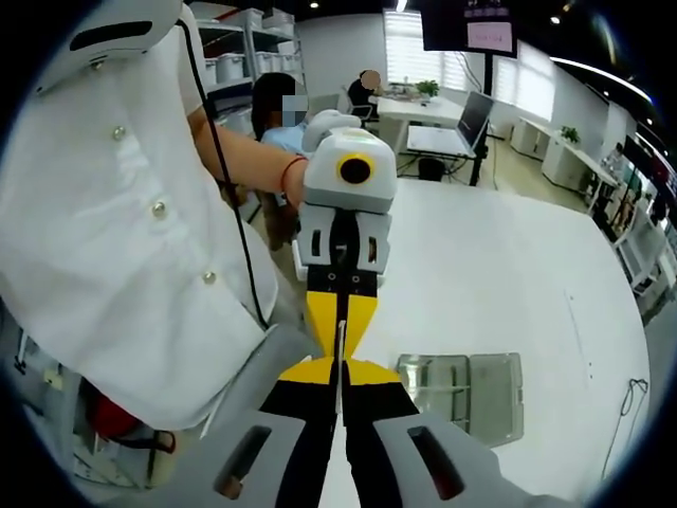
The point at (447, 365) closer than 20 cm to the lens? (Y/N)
N
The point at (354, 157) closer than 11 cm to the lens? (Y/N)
N
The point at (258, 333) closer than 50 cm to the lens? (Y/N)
Y
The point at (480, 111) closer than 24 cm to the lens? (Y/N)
N
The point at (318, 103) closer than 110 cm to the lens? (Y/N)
N
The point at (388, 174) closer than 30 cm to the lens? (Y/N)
Y
